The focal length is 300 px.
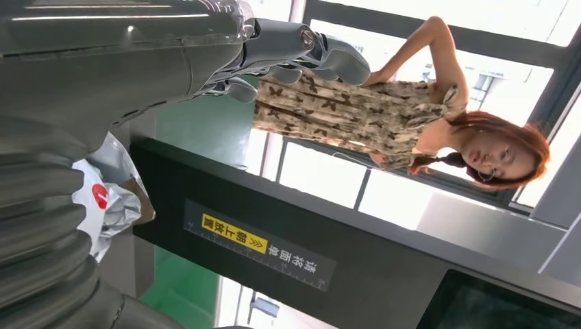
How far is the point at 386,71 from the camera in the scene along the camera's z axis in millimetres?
855

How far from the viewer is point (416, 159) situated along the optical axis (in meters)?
0.885
